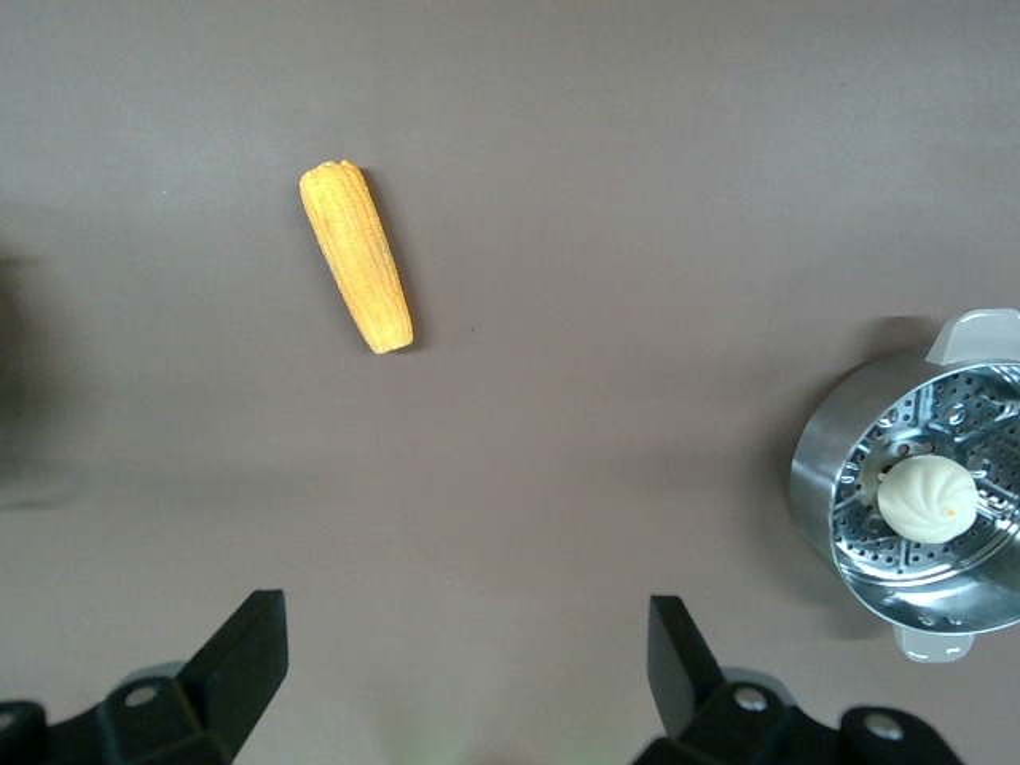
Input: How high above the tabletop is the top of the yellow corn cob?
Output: Approximately 4.4 cm.
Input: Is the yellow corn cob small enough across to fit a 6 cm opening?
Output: Yes.
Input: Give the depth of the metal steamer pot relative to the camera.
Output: Approximately 54.7 cm.
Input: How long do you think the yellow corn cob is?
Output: Approximately 15.2 cm.
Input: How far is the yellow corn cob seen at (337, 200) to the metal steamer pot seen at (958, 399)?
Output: Approximately 56.1 cm.
